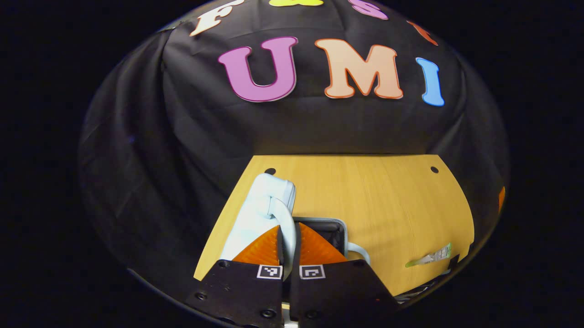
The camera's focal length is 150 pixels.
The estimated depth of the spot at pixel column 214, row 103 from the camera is 0.50 metres.
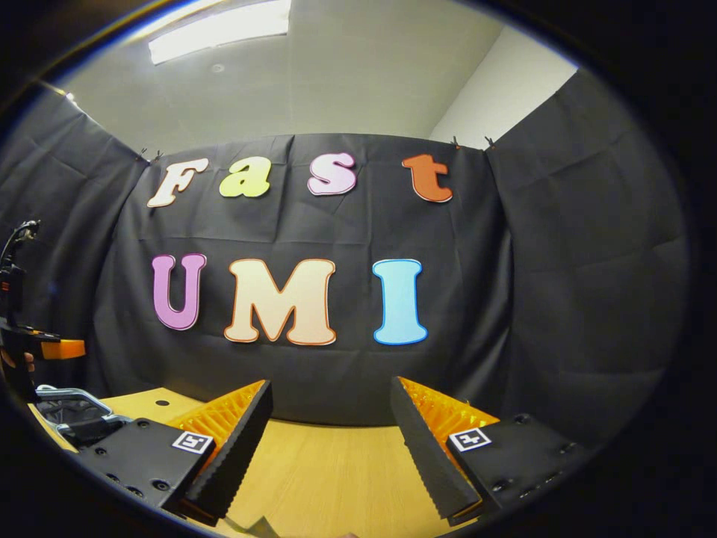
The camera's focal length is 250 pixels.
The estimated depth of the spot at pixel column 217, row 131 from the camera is 1.74 metres.
